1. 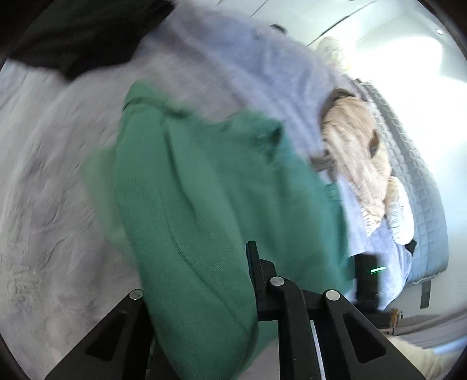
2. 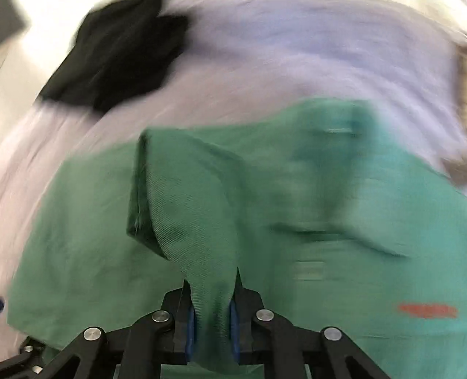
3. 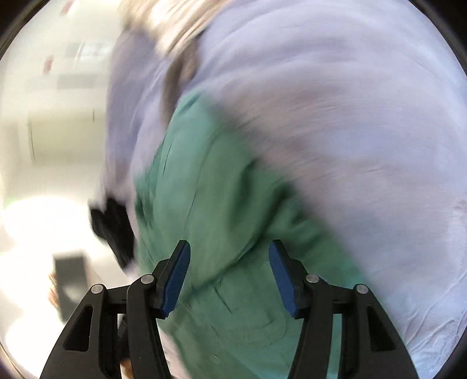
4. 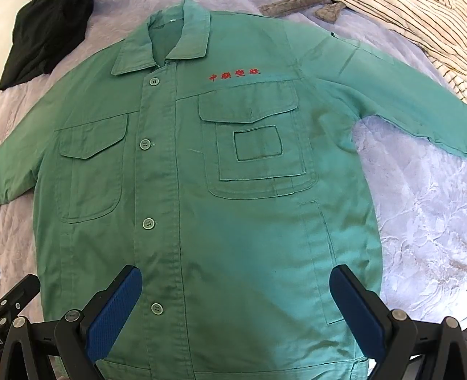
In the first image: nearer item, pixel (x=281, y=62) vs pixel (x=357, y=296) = Pixel (x=357, y=296).
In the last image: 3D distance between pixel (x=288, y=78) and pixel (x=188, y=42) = 7 inches.
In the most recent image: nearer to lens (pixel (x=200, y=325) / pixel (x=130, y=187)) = Pixel (x=200, y=325).
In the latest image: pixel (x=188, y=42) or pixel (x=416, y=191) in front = Pixel (x=416, y=191).
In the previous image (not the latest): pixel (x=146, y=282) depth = 3 inches.
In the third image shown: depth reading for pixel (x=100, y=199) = 27 inches.
